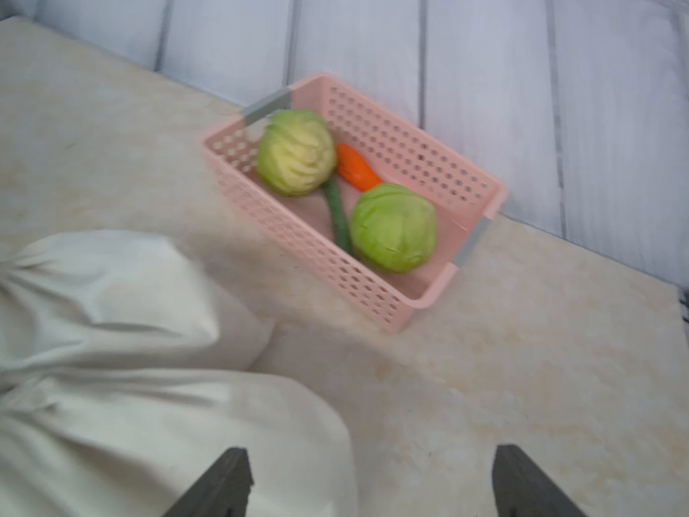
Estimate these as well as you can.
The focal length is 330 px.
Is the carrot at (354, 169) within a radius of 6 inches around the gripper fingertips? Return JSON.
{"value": false}
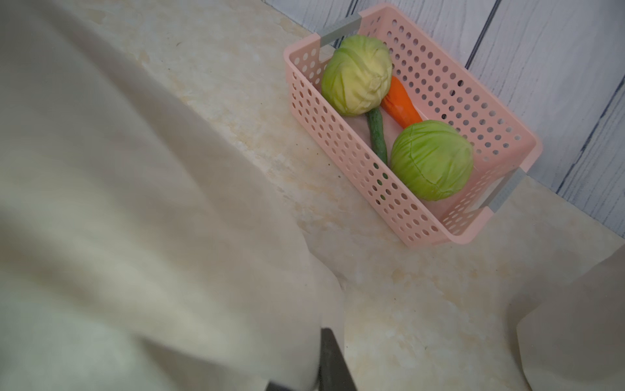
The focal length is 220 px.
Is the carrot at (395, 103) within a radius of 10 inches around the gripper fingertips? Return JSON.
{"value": false}
